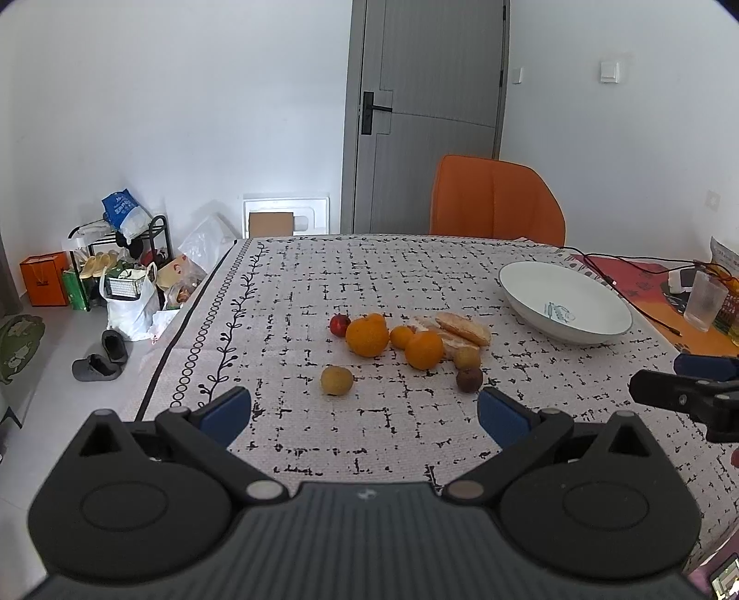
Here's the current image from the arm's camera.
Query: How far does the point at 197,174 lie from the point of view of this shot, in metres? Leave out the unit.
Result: 1.585
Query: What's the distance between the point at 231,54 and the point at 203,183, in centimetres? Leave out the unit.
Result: 72.4
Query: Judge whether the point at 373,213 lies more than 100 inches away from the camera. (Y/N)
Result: N
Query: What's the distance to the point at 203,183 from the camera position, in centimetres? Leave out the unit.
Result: 161.7
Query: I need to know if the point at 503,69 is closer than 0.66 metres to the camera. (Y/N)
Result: N
